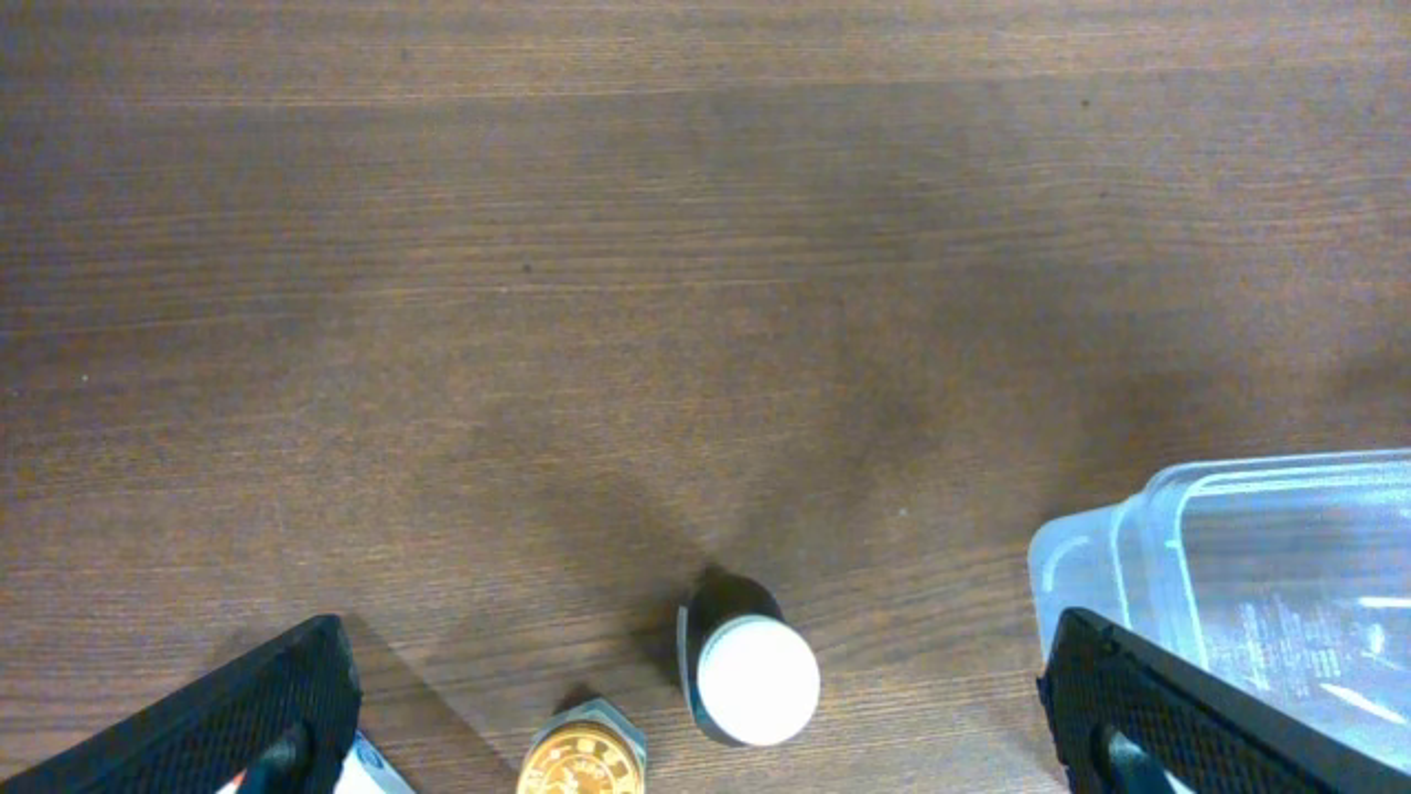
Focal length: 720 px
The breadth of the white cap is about 0.031 m.
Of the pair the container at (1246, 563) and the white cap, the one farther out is the container.
